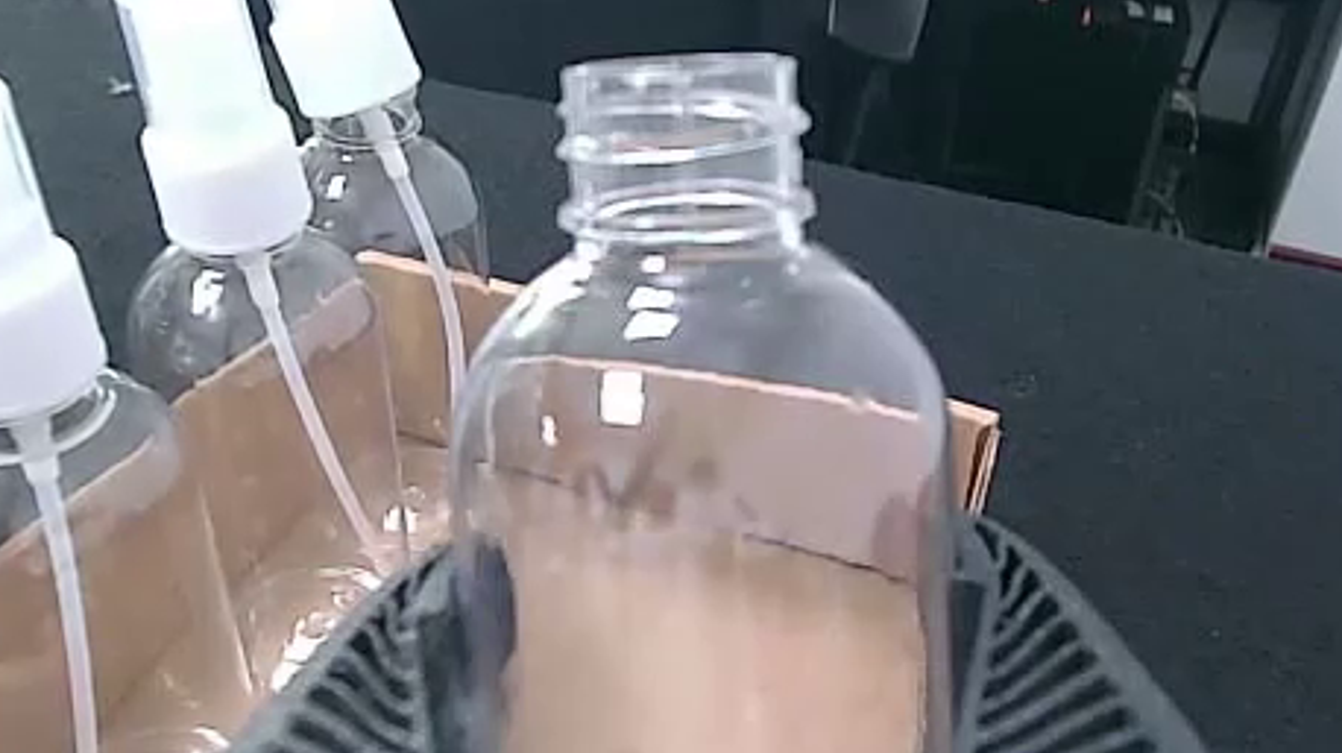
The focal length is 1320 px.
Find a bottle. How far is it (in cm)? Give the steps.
Location: (698, 476)
Opposite edges: (456, 554), (948, 548)
Size in the image = √((948 − 456)² + (554 − 548)²) = 492 px
Real size ≈ 4.3 cm
Depth = focal length × real size ÷ size in the image = 1320 × 4.3 ÷ 492 = 11.5 cm
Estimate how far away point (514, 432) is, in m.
0.111
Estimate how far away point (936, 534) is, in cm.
11.5
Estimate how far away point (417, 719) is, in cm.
10.5
